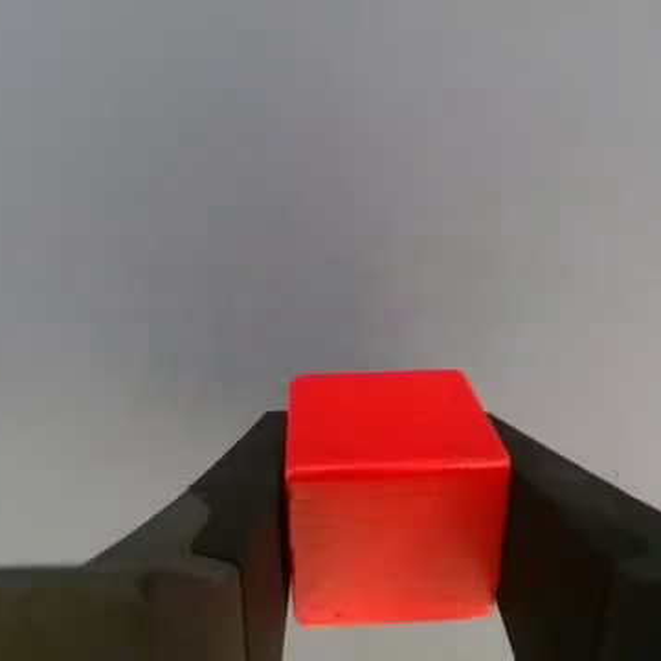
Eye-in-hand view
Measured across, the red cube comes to 1.2 in.
